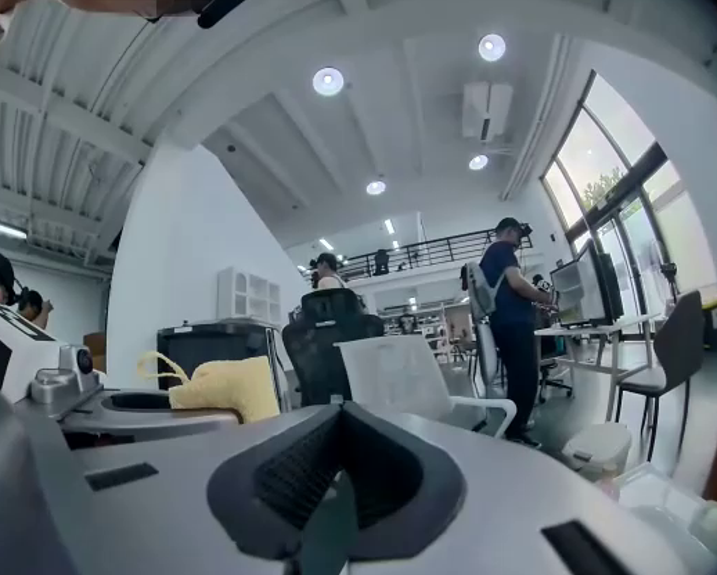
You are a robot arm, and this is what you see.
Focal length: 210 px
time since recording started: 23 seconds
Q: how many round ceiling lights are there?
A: there are four round ceiling lights.
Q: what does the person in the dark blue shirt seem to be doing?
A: they seem to be standing and working at a desk with a monitor on it.
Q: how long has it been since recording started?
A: it's been 23 seconds since recording started.
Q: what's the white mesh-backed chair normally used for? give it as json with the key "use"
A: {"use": "sitting on"}
Q: Given 4.9 cm, is the cloth at column 224, row 388 nearer the camera than that? Yes or no?
A: No
Q: How far into the scene is the point at column 206, row 281, counting from the camera?
A: 196 cm
